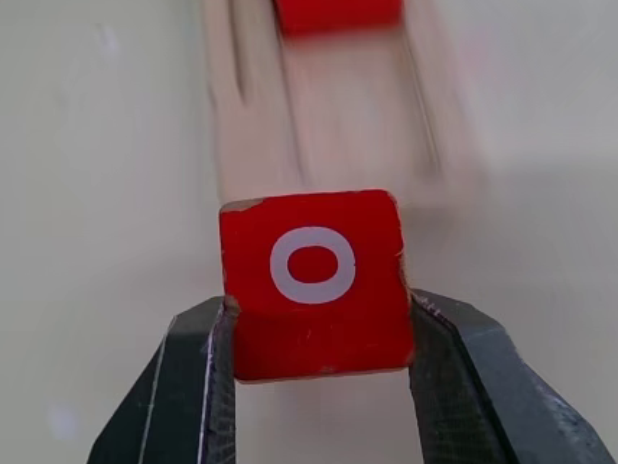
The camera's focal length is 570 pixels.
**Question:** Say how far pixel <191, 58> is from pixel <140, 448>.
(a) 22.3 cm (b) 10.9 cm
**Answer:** b

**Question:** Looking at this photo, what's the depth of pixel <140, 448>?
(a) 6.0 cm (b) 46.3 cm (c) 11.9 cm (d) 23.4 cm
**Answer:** a

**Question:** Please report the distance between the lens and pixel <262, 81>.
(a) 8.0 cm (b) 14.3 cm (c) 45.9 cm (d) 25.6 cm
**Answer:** b

